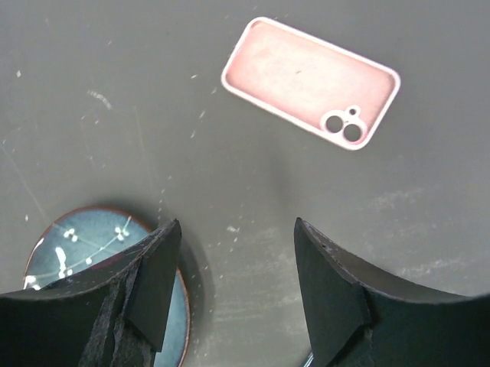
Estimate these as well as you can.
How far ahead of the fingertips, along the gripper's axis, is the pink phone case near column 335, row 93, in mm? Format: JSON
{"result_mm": 160}
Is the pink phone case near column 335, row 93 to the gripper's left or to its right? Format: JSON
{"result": "right"}
